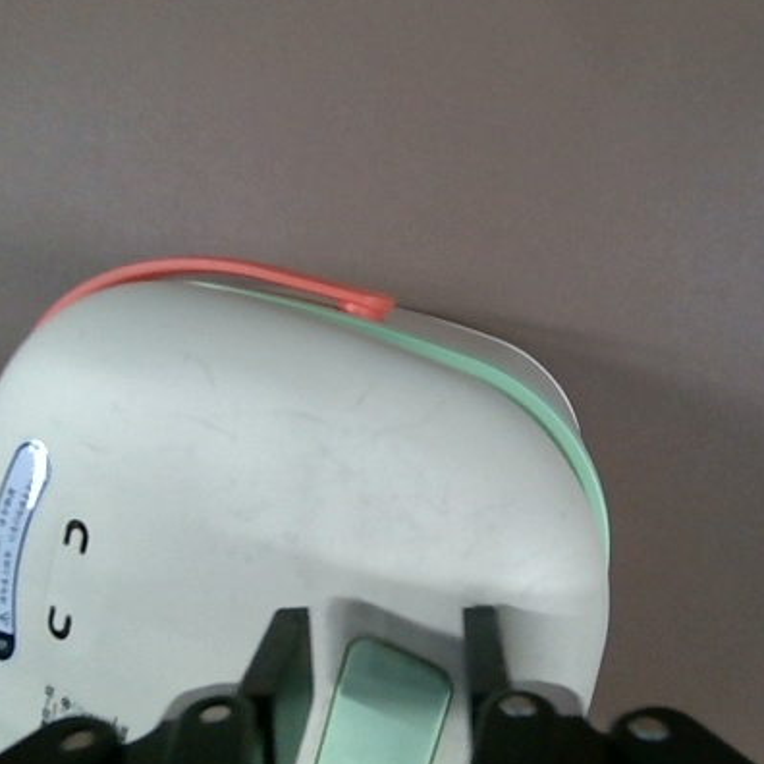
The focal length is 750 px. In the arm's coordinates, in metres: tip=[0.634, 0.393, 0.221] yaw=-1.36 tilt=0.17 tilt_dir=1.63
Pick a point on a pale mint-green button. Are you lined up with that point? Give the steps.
Pale mint-green button: at (384, 732)
Going straight down, the gripper lands at: (425, 568)
Error right in the image ≈ -0.011 m
Error up in the image ≈ -0.041 m
Image right, in the arm's axes = (cos(yaw), sin(yaw)) = (cos(-1.36), sin(-1.36)) = (0.209, -0.978)
Image up, in the arm's axes = (-sin(yaw), cos(yaw)) = (0.978, 0.209)
Move = error right * image right + error up * image up = -0.011 * (0.209, -0.978) + (-0.041) * (0.978, 0.209) = (-0.042, 0.002) m
New position = tip + move = (0.634, 0.393) + (-0.042, 0.002) = (0.592, 0.395) m
Length of the move = sqrt((-0.042)^2 + 0.002^2) = 0.042 m
Lined up (within 0.02 m)? 0.042 >= 0.02, so no
